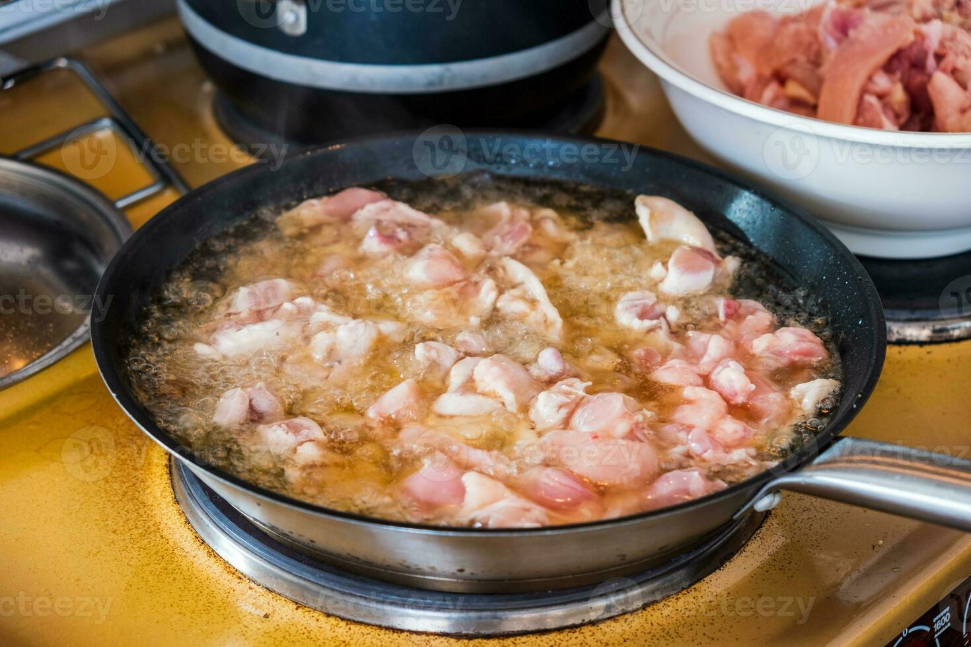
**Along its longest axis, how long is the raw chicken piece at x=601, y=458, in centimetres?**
About 4.7 centimeters

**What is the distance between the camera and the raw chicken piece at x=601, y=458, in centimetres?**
About 52.2 centimeters

